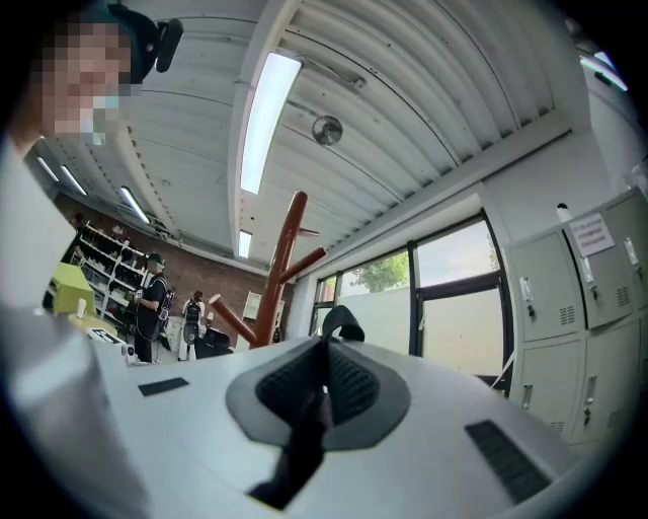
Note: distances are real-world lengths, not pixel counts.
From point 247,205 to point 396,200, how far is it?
2.156 metres

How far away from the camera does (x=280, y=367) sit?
7.4 centimetres

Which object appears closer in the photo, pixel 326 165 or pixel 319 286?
pixel 326 165

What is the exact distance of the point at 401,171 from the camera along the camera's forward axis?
1353 millimetres

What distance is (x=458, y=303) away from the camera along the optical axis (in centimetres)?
115.2

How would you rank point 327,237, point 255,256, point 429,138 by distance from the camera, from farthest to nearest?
1. point 255,256
2. point 327,237
3. point 429,138

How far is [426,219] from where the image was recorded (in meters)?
1.456

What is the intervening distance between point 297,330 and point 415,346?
2.858 m

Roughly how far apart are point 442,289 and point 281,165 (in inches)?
85.21

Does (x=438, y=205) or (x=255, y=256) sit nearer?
(x=438, y=205)

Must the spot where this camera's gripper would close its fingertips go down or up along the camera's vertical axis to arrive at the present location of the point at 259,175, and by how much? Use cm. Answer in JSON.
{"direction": "up", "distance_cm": 82.6}

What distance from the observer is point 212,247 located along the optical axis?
143.17 inches

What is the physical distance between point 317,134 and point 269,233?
7.614 feet

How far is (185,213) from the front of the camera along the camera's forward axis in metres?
2.456

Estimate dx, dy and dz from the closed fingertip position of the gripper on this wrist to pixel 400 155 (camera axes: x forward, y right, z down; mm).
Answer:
(1092, 716, -1060)

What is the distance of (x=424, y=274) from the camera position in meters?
1.610

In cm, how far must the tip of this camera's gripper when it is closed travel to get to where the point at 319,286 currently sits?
380.3

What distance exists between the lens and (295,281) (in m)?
4.612

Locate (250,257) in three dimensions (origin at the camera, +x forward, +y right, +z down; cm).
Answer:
(425.0, -222.2, -10.4)

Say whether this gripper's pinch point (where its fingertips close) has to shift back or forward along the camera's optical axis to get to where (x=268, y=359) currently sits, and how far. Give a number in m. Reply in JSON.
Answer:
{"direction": "back", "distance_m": 0.028}

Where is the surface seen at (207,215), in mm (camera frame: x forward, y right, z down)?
(2461, -2299, -893)

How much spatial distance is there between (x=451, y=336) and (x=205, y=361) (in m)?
1.735

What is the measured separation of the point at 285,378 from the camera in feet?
0.239

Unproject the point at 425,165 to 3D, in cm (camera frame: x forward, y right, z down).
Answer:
(121.6, 99.5, -95.4)

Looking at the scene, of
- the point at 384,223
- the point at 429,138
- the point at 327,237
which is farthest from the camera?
the point at 327,237

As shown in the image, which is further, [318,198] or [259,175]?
[318,198]

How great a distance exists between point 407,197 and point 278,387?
2.032 meters
